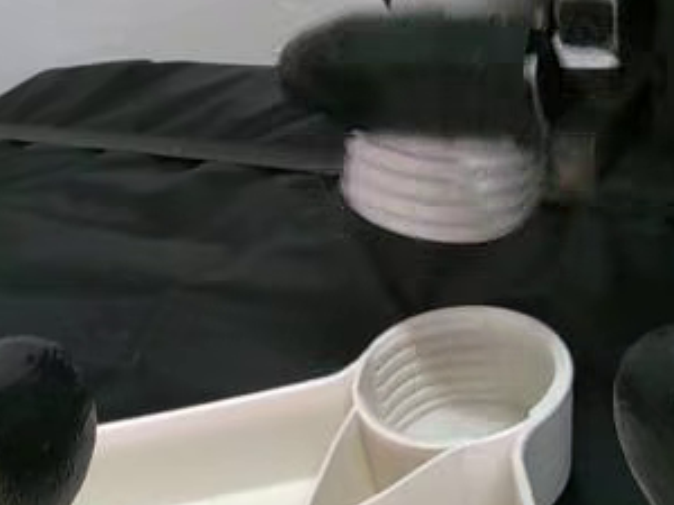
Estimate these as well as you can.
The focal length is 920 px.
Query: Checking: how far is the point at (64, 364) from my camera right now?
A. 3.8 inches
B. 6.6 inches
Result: A.
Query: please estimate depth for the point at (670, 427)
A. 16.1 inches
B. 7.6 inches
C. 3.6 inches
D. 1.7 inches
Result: C.
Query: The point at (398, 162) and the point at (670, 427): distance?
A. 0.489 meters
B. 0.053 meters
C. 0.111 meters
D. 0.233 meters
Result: C.
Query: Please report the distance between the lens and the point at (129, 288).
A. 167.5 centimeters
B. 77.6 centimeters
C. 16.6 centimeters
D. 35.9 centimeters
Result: D.
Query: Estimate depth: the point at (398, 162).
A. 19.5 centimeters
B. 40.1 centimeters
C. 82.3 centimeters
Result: A.
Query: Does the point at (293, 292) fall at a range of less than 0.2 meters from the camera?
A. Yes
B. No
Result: B.
